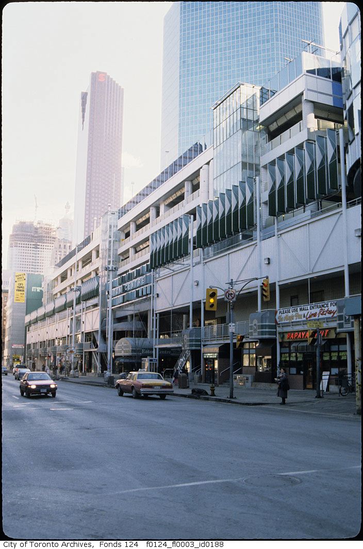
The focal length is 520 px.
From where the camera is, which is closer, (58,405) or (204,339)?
(58,405)

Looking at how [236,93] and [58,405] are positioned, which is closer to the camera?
[58,405]

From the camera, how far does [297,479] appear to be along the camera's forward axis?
7.64 m

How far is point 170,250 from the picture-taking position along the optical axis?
54031 mm

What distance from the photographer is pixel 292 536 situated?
5.09 metres

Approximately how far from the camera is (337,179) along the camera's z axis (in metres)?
32.6

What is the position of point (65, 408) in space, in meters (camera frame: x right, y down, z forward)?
(-4.69, 5.41, 20.80)

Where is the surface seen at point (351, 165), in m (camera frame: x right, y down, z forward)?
(8.34, -5.34, 25.25)

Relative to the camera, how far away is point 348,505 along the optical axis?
20.1 ft

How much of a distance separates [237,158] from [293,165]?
956cm

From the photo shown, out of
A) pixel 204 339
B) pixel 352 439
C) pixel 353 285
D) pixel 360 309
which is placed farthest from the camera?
pixel 204 339

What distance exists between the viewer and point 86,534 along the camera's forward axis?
5.15 meters

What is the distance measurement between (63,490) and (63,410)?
43.8ft

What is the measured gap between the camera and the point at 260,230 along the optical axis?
1523 inches

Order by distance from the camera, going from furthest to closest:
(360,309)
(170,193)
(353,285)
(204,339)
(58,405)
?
1. (170,193)
2. (204,339)
3. (353,285)
4. (58,405)
5. (360,309)

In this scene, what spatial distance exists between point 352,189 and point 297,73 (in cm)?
1376

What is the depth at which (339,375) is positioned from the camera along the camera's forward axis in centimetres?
2902

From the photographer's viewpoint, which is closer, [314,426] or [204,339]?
[314,426]

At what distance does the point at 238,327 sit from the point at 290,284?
5.74m

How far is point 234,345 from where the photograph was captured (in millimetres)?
42969

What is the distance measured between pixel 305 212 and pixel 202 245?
503 inches

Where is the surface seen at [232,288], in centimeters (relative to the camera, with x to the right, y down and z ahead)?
(304, 82, 3092)

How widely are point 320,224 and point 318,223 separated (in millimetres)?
173
